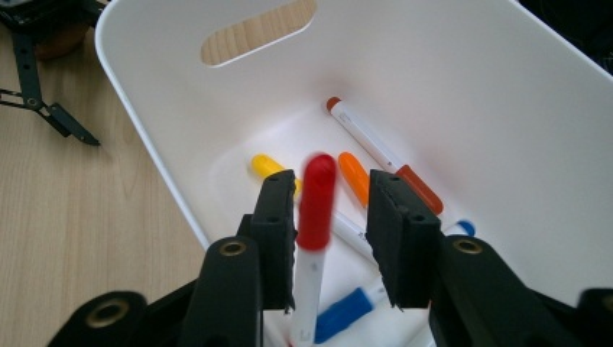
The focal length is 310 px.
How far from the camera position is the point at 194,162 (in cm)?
23.4

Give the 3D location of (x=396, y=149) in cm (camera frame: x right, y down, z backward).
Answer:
(7.9, -2.2, -27.1)

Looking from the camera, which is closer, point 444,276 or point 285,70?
point 444,276

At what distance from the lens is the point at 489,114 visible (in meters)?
0.197

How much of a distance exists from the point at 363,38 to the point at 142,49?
157mm

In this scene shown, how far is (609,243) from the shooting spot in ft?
0.572

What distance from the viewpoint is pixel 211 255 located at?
6.8cm

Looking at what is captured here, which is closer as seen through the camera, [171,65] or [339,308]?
[171,65]

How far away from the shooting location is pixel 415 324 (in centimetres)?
22.7

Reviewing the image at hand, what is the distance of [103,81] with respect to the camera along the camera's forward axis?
28.1cm

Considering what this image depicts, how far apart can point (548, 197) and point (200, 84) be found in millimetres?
226

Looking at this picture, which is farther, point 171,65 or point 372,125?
point 372,125

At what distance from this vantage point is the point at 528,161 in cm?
19.2

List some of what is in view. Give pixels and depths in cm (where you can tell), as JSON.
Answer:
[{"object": "red-capped white marker", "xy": [315, 210]}, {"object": "bin", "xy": [447, 71], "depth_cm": 20.5}, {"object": "orange cap", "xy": [353, 174], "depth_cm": 25.8}, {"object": "brown-capped marker", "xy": [383, 155], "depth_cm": 26.6}, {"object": "yellow cap", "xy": [266, 165], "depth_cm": 25.0}, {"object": "blue marker", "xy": [347, 310], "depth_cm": 22.0}]

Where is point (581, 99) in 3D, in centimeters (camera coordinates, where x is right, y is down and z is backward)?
(13.7, -3.7, -15.4)

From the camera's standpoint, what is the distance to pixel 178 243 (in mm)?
232

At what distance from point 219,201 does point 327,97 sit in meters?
0.133
